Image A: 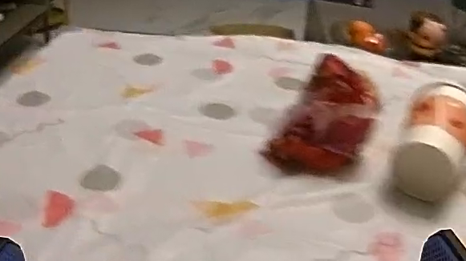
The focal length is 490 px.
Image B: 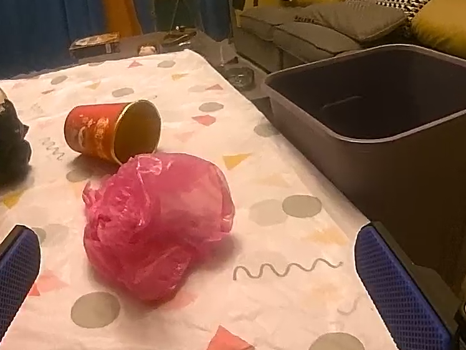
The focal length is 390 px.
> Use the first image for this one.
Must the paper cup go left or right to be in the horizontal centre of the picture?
left
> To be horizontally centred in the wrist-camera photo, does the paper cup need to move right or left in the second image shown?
right
